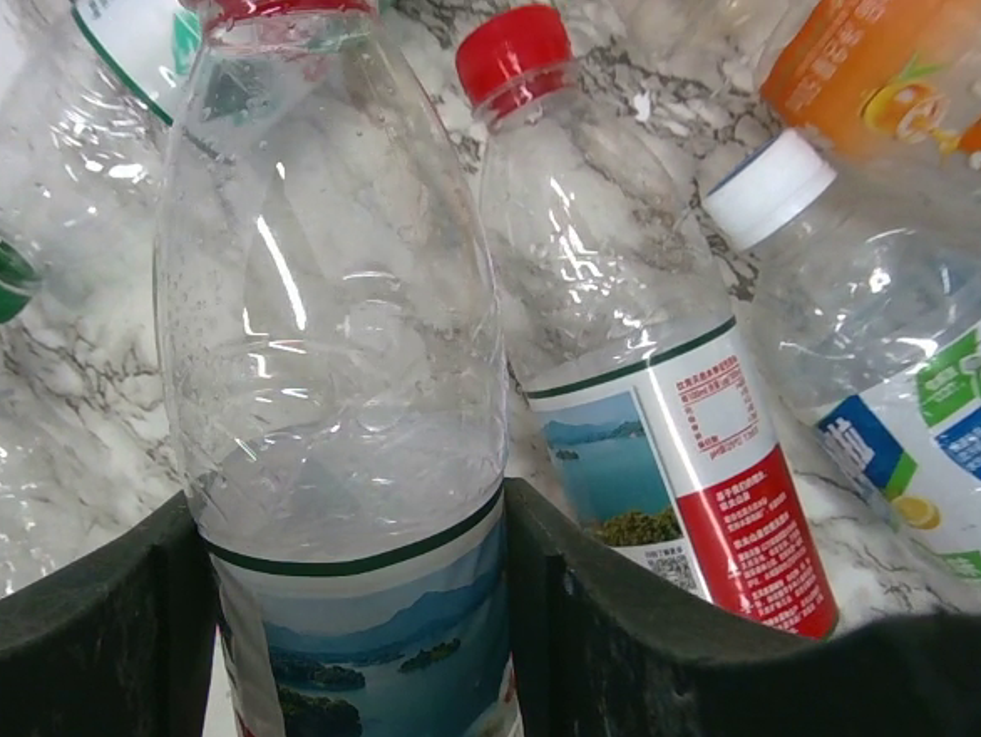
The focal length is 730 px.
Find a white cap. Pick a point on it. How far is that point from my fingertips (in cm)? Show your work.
Where the fingertips would meet: at (362, 490), depth: about 14.9 cm
White cap: at (782, 178), depth: about 19.0 cm
Ahead = object depth - fingertip depth = 19.0 - 14.9 = 4.1 cm
Right of the fingertips: about 10.9 cm
Down from the fingertips: about -7.7 cm
Distance = sqrt(ahead^2 + right^2 + down^2) = sqrt(4.1^2 + 10.9^2 + (-7.7)^2) = 14.0 cm
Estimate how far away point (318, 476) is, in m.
0.11
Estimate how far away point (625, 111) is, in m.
0.24
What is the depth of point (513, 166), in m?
0.24
